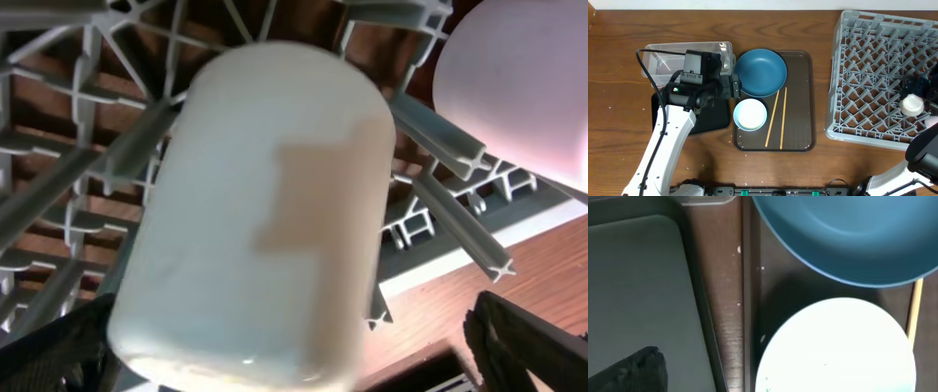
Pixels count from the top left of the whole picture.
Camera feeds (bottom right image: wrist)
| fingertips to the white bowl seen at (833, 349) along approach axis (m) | 0.138 |
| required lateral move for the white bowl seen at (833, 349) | right |
